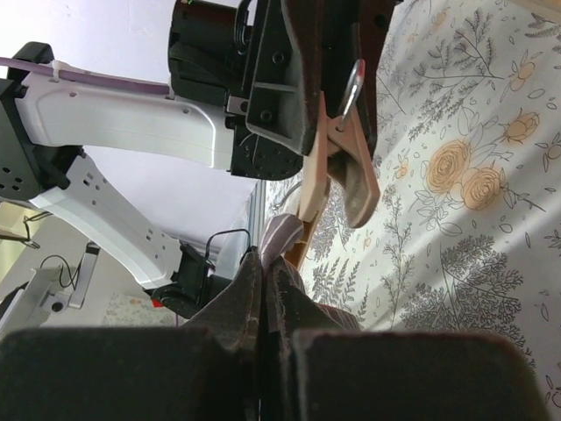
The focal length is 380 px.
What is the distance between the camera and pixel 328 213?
1.395 ft

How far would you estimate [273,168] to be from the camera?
0.332 meters

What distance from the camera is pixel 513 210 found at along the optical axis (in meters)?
0.206

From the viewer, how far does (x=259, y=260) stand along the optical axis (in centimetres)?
12.8

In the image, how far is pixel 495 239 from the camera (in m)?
0.211

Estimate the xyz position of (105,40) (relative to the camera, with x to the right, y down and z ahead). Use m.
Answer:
(-0.286, -0.277, 0.610)

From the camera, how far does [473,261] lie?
21.9 cm

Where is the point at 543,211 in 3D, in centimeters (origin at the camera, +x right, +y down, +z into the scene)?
(13.0, 0.1, 19.0)

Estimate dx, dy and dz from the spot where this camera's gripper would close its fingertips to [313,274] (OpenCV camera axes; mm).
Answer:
(41, 49, 261)

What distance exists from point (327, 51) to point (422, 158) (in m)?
0.145

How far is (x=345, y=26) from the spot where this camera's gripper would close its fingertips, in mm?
120

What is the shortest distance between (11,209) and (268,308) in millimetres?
1011

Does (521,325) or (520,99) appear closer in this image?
(521,325)

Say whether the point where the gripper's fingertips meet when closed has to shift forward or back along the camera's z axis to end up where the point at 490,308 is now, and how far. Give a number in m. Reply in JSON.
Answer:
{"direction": "forward", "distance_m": 0.050}

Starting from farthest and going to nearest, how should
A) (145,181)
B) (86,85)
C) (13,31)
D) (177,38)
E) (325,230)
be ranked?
(145,181) → (13,31) → (325,230) → (86,85) → (177,38)

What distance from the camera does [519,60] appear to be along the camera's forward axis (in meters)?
0.237

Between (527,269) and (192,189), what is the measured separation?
702mm

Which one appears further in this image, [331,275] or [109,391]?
[331,275]

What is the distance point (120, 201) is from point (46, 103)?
0.514 feet

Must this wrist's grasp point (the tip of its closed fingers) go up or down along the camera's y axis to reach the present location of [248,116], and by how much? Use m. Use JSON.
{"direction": "up", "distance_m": 0.069}

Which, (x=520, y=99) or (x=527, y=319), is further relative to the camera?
(x=520, y=99)

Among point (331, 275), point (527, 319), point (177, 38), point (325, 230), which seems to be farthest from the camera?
point (325, 230)

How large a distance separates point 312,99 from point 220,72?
15.1 centimetres

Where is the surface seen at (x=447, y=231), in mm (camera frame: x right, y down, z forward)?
(107, 14, 246)

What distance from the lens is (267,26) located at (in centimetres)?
19.3

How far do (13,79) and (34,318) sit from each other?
2.347ft

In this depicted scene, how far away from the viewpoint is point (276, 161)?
1.073 ft
